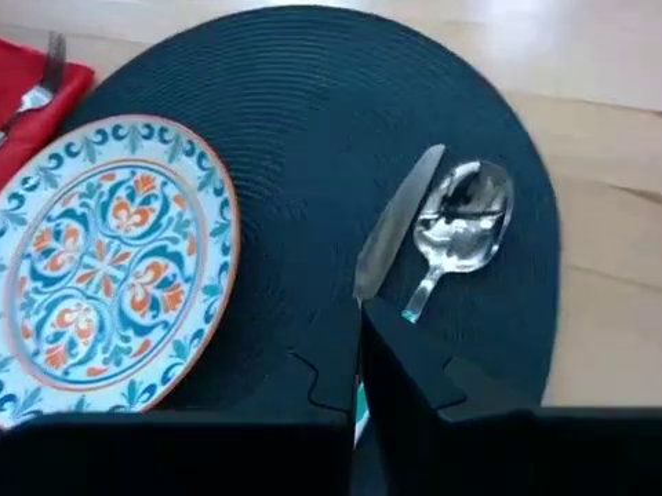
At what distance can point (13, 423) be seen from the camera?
25.0 centimetres

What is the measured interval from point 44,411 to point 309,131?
0.739 ft

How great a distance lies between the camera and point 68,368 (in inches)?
10.33

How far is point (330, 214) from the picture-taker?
26.2cm

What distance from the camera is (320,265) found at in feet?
0.832

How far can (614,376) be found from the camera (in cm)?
20.2

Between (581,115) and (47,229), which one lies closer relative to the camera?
(581,115)

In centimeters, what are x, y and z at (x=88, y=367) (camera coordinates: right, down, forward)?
(-14.1, 6.9, 25.9)

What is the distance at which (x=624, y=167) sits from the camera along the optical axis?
22.9 centimetres

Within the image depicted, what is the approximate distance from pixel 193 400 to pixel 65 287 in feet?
0.385

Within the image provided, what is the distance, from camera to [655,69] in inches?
9.49

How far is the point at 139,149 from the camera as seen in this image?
30.0 centimetres

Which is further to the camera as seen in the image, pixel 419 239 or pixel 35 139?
pixel 35 139

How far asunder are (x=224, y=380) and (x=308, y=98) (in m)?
0.181

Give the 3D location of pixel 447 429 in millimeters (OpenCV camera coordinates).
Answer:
(14, 21, 53)

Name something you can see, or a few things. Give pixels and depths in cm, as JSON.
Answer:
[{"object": "spoon", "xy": [461, 226], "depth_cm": 21.3}, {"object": "knife", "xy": [397, 226], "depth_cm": 24.5}]

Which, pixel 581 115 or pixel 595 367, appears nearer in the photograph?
pixel 595 367

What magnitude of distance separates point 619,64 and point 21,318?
1.270 ft
